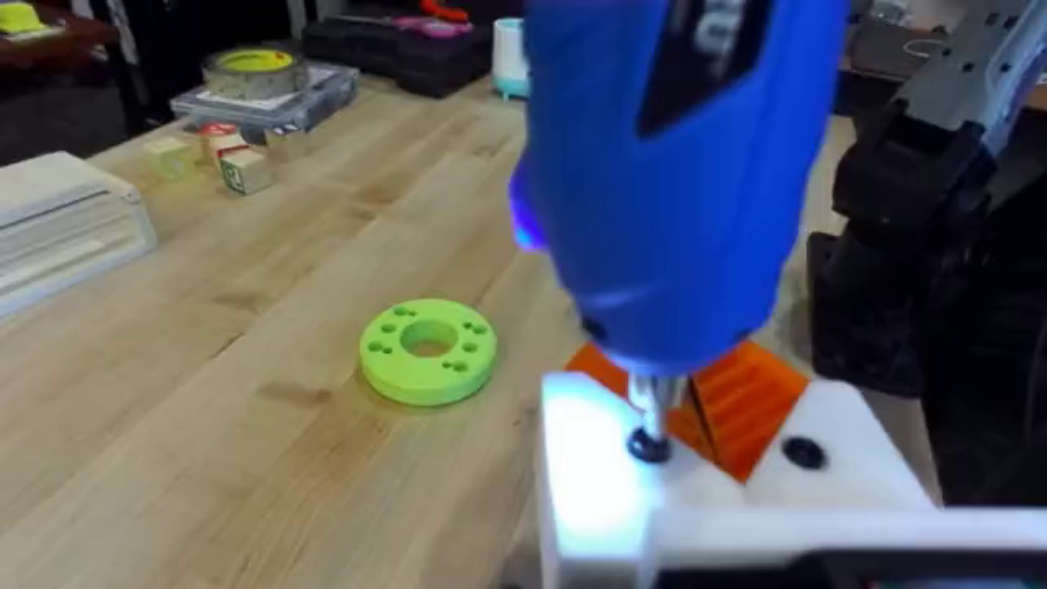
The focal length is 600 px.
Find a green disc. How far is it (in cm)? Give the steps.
Position in the image: (427, 342)
Opposite edges: (360, 352), (494, 352)
Size in the image = 494 - 360 = 134 px
Physical size ≈ 8.5 cm
Depth = focal length × physical size / size in the image = 600 × 8.5 / 134 = 38.1 cm
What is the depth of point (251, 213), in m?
0.536
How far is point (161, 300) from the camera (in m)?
0.433
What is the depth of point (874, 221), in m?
0.413
